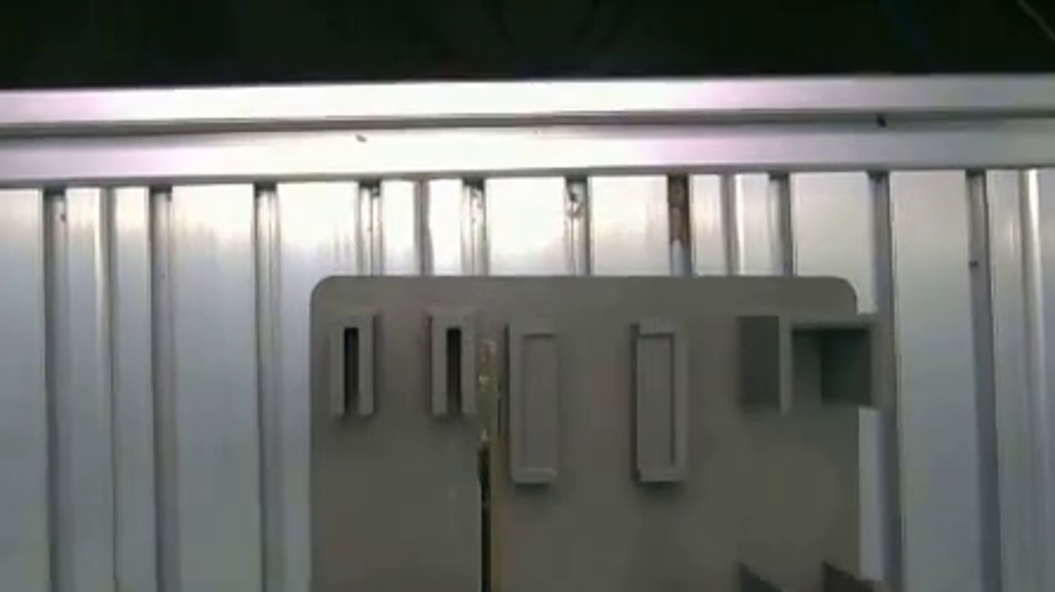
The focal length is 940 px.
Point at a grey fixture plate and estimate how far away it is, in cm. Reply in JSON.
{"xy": [678, 496], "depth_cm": 35.0}
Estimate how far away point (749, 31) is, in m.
1.20
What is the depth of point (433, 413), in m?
0.35
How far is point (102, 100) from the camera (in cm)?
35.4
